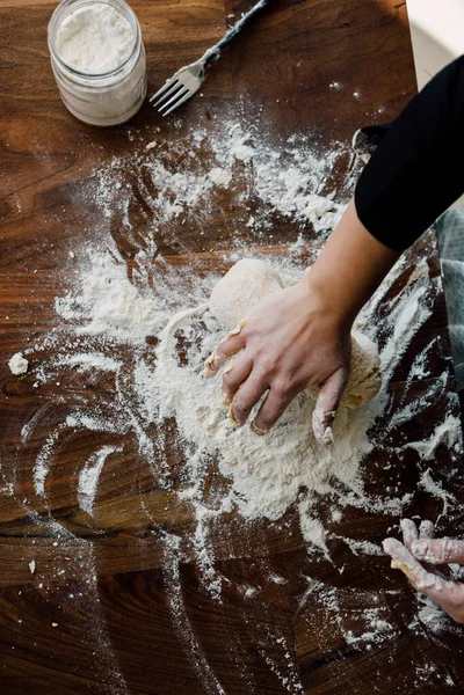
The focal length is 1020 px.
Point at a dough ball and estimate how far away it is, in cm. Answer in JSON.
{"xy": [263, 285], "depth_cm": 100.4}
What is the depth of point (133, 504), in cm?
102.8
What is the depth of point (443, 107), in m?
0.832
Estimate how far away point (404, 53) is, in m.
1.095
